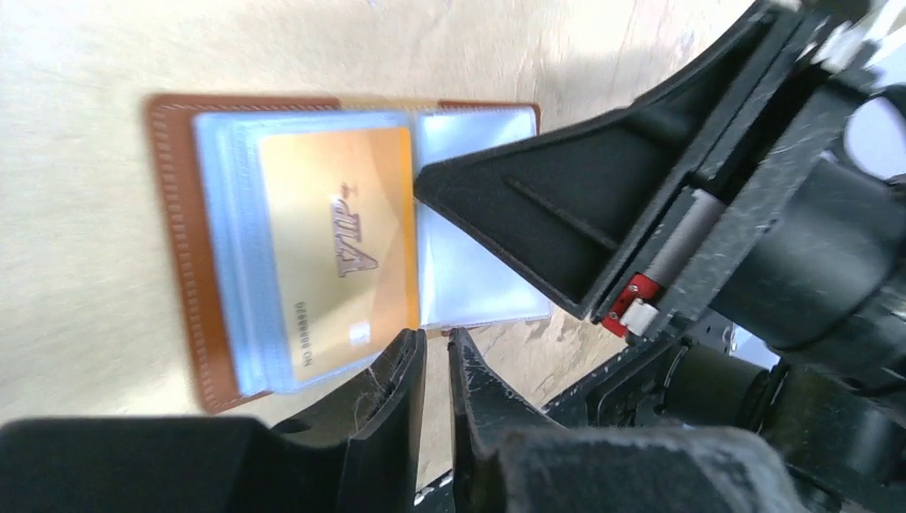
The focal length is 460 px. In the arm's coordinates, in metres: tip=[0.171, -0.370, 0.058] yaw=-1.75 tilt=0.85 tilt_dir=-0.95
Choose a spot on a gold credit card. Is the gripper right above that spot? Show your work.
Gold credit card: pixel (336, 246)
Spot straight below the gripper: (374, 303)
Error right in the image ≈ -0.014 m
Error up in the image ≈ 0.025 m
Image right, in the arm's axes = (cos(yaw), sin(yaw)) = (cos(-1.75), sin(-1.75)) = (-0.178, -0.984)
Image up, in the arm's axes = (-sin(yaw), cos(yaw)) = (0.984, -0.178)
Move = error right × image right + error up × image up = -0.014 × (-0.178, -0.984) + 0.025 × (0.984, -0.178) = (0.027, 0.009) m
Goal = tip + move = (0.171, -0.370) + (0.027, 0.009) = (0.198, -0.361) m
Distance to move = √(0.027² + 0.009²) = 0.028 m
Lined up (within 0.02 m)? 0.028 ≥ 0.02, so no
